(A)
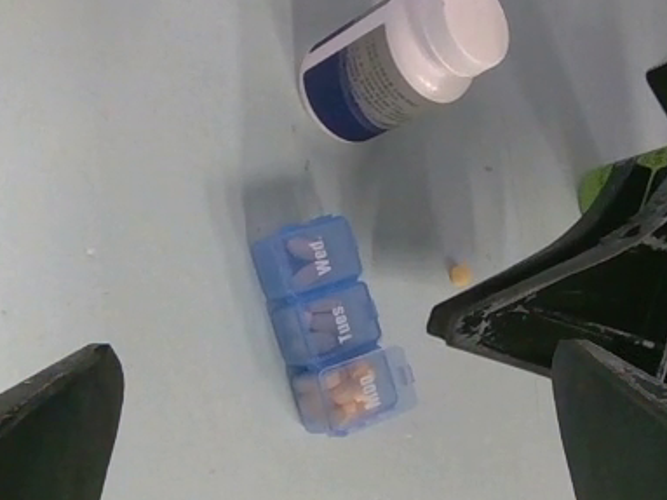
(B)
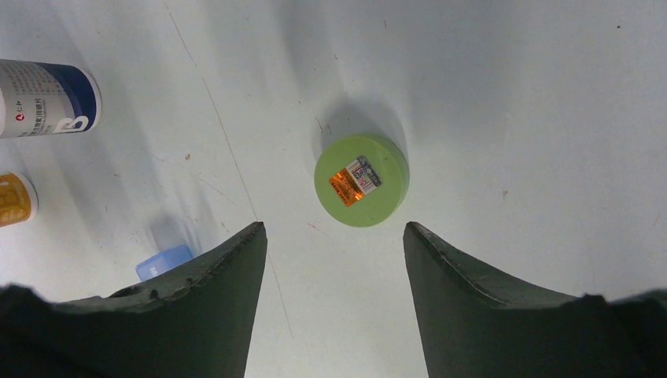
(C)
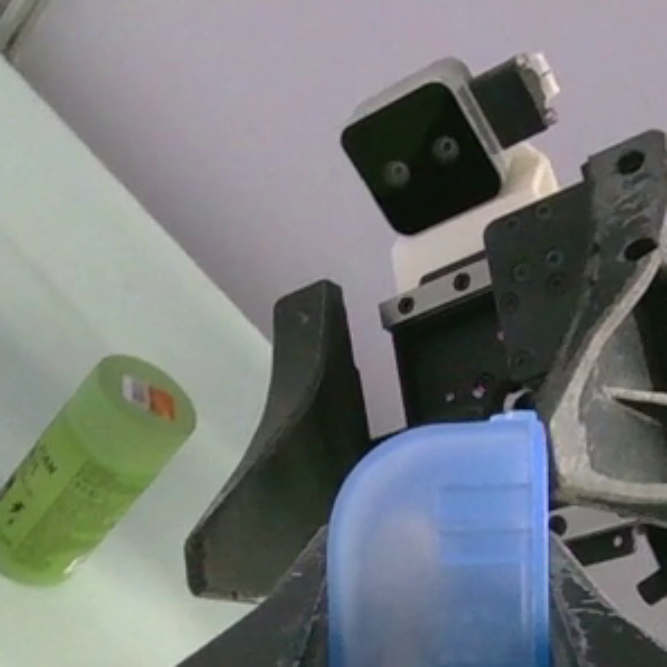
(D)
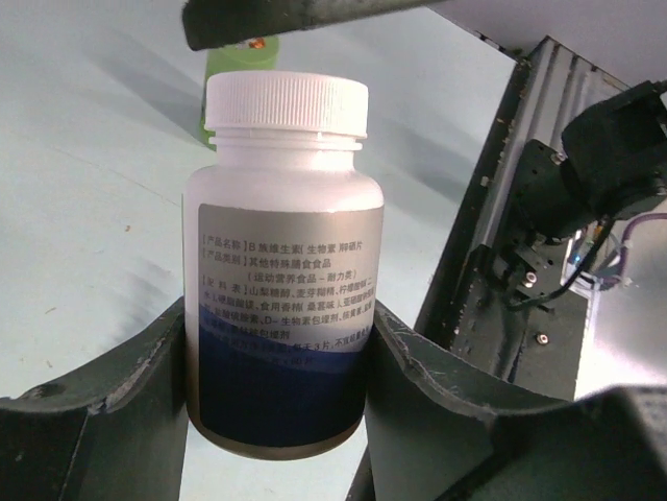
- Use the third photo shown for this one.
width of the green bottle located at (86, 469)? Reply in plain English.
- About 4.8 cm.
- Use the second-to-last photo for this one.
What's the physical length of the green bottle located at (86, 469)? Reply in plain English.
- Probably 11.7 cm.
